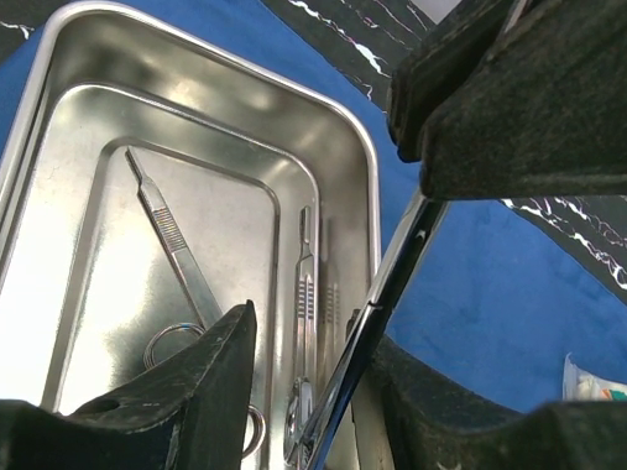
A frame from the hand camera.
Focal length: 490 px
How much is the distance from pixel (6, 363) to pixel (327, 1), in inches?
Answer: 13
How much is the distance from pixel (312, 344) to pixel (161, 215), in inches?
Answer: 4
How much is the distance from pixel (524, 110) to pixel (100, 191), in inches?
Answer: 8
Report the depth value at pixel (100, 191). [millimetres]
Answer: 214
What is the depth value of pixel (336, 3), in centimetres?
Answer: 38
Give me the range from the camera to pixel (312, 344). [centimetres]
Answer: 24
